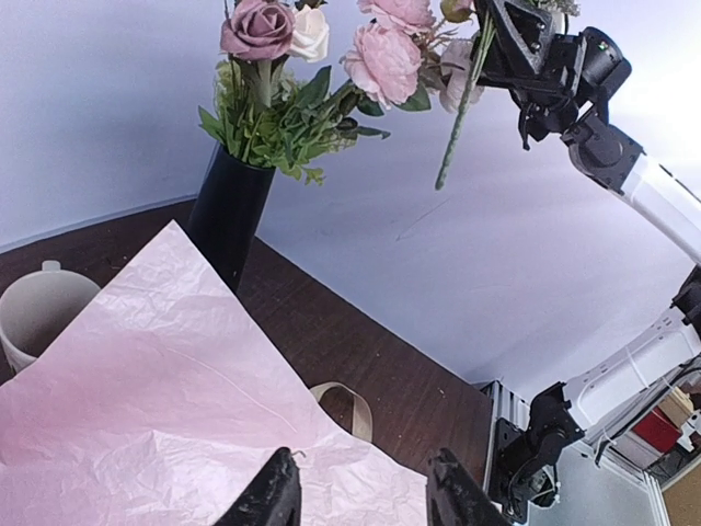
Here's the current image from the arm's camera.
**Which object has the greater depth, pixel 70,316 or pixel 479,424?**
pixel 479,424

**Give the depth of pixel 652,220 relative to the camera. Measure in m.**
0.31 m

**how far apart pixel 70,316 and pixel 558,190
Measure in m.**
0.66 m

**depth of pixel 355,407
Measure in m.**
0.46 m

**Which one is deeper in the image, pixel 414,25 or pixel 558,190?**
pixel 558,190

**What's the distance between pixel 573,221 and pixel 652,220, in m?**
0.24 m

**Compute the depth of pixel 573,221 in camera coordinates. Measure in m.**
0.54 m

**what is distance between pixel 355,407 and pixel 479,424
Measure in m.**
0.23 m

